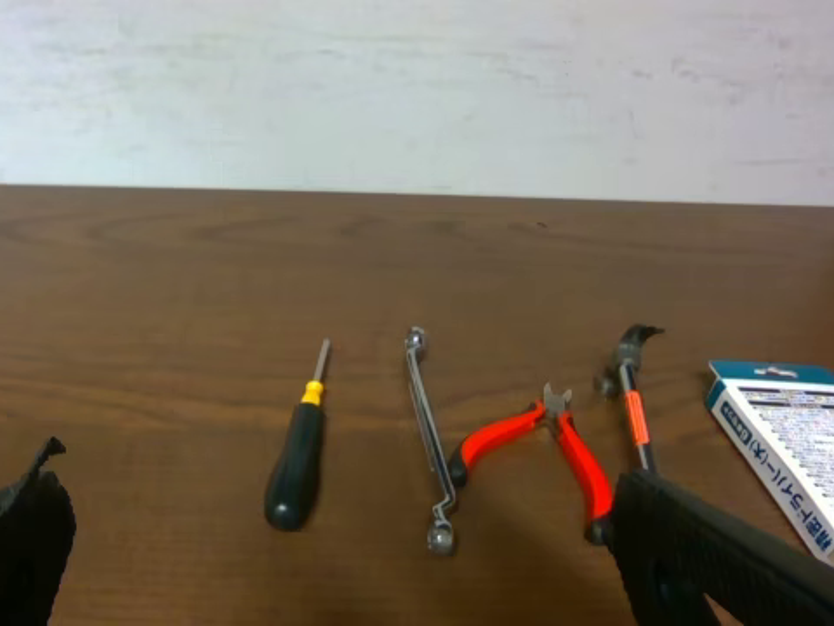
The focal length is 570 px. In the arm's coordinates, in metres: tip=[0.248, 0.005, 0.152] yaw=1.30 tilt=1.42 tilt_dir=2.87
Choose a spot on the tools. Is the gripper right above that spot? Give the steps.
Tools: at (292, 486)
Where the gripper would land: below the picture
Offset right in the picture ~ -0.023 m
Offset up in the picture ~ 0.124 m
Picture right, in the arm's axes = (cos(yaw), sin(yaw)) = (cos(1.30), sin(1.30)) = (0.267, 0.964)
Picture up, in the arm's axes = (-sin(yaw), cos(yaw)) = (-0.964, 0.267)
Move = offset right * picture right + offset up * picture up = -0.023 * (0.267, 0.964) + 0.124 * (-0.964, 0.267) = (-0.126, 0.011) m
Target = tip + move = (0.248, 0.005) + (-0.126, 0.011) = (0.122, 0.016) m
Length of the move = sqrt((-0.126)**2 + 0.011**2) = 0.126 m
Lined up (within 0.02 m)? 0.126 >= 0.02, so no
